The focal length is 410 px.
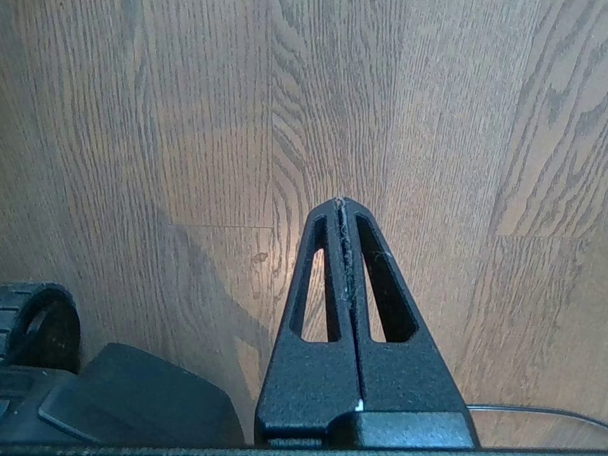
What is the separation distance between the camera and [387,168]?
439 mm

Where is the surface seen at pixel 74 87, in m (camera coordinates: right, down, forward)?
(-0.236, -0.144, 0.417)

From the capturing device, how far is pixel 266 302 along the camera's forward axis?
51.5 cm

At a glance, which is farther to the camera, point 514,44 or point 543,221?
point 543,221

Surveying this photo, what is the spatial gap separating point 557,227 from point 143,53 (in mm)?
484

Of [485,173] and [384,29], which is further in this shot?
[485,173]

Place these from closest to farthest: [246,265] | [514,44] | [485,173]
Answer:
1. [514,44]
2. [485,173]
3. [246,265]

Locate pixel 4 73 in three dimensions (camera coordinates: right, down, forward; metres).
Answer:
(-0.305, -0.157, 0.414)

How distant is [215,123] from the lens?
1.403 feet

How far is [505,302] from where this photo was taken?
499 mm

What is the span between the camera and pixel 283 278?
501 millimetres

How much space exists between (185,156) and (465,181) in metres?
0.306

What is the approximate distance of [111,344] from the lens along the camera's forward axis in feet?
1.660

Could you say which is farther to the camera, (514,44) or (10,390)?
(514,44)

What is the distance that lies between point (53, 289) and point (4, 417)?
0.189 meters

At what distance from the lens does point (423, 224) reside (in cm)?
46.2

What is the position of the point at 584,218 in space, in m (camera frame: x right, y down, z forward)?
(0.319, -0.011, 0.458)

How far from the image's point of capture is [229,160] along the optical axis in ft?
1.454

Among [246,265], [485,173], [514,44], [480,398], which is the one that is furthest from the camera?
[480,398]

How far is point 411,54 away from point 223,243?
28.7cm

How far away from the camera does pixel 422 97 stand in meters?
0.409

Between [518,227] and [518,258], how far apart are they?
4.0 centimetres

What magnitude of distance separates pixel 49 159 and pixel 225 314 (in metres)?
0.270
